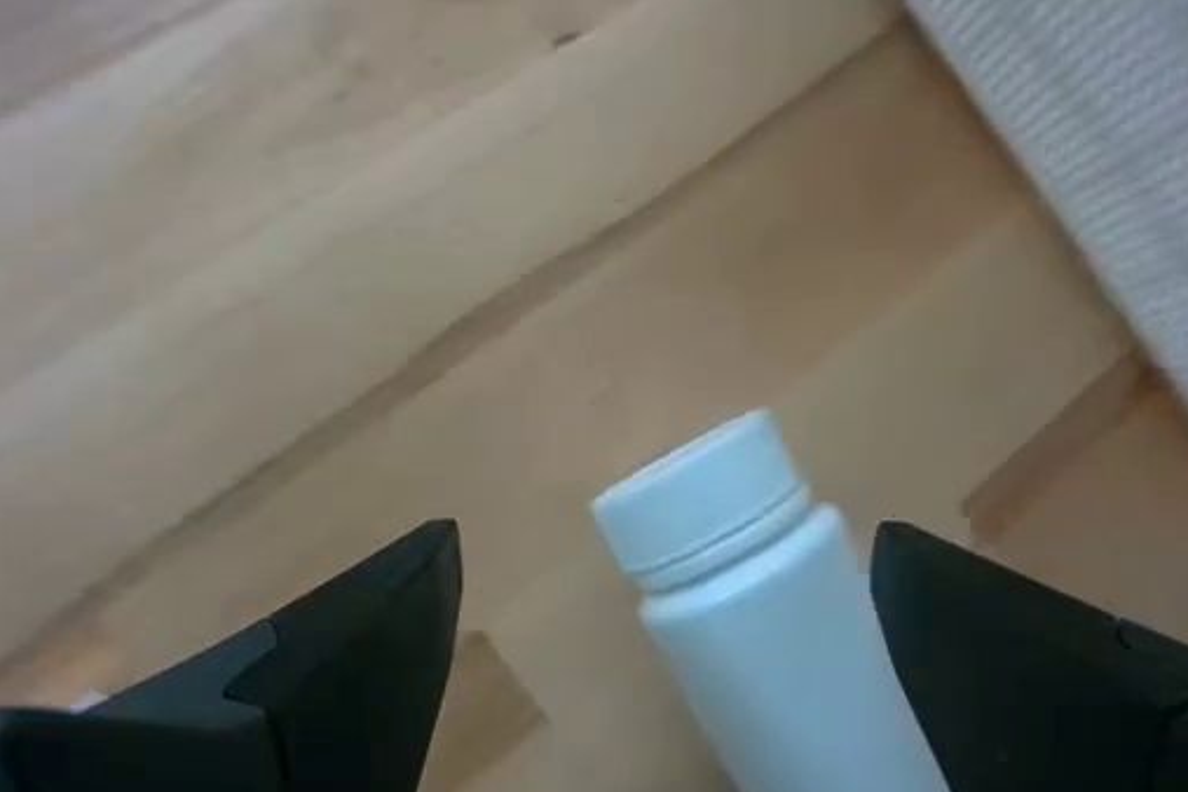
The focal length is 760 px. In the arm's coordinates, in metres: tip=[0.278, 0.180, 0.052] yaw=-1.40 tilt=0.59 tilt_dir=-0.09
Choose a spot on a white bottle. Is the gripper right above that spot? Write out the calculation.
White bottle: pixel (769, 638)
Going straight down, the gripper lands at: (613, 564)
Gap right in the image ~ 0.020 m
Gap up in the image ~ -0.013 m
Image right, in the arm's axes = (cos(yaw), sin(yaw)) = (cos(-1.40), sin(-1.40)) = (0.170, -0.985)
Image up, in the arm's axes = (-sin(yaw), cos(yaw)) = (0.985, 0.170)
Move = gap right * image right + gap up * image up = 0.020 * (0.170, -0.985) + (-0.013) * (0.985, 0.170) = (-0.009, -0.022) m
Goal = tip + move = (0.278, 0.180) + (-0.009, -0.022) = (0.269, 0.158) m
Distance to move = sqrt((-0.009)**2 + (-0.022)**2) = 0.024 m
Lined up (within 0.02 m)? 0.024 >= 0.02, so no
